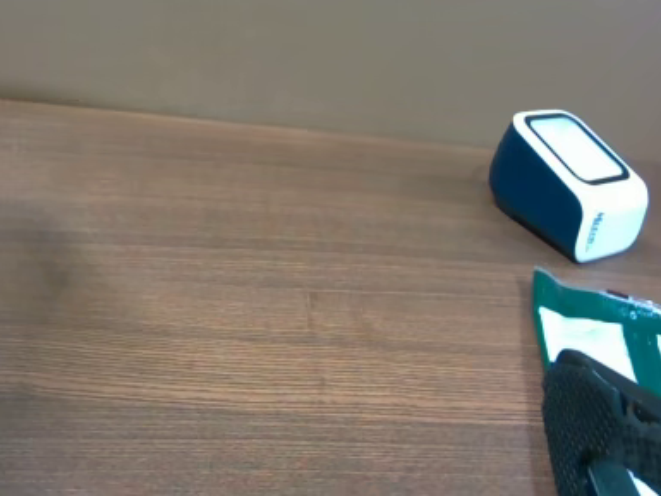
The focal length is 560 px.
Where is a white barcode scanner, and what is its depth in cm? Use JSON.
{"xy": [567, 187], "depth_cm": 44.8}
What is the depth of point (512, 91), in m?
0.627
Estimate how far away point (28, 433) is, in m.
0.266
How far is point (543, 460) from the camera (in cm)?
28.6
